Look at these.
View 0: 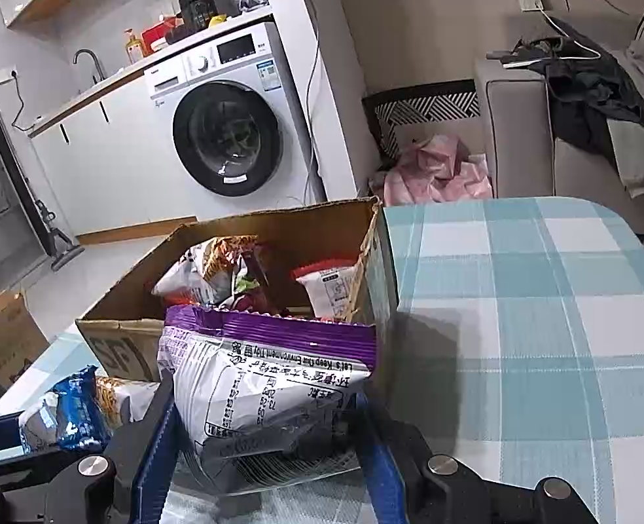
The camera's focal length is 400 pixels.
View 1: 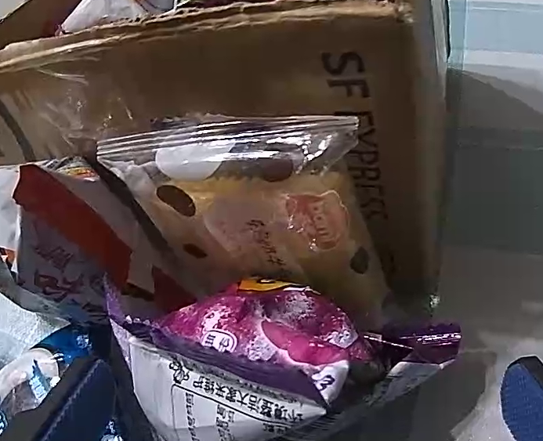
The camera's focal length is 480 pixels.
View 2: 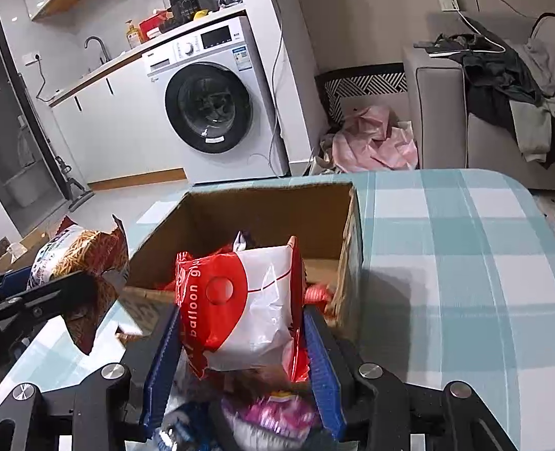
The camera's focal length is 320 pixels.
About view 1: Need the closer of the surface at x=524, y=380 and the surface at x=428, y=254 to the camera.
The surface at x=524, y=380, by the look of it.

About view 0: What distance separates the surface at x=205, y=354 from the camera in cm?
Looks like 10.1 centimetres.

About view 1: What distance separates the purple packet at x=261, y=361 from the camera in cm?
Estimated at 10.2 centimetres.

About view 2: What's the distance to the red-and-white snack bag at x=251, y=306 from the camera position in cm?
Roughly 11.2 centimetres.

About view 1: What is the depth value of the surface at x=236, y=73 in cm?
The depth is 11.9 centimetres.

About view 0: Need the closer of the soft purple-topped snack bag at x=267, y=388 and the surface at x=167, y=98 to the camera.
the soft purple-topped snack bag at x=267, y=388

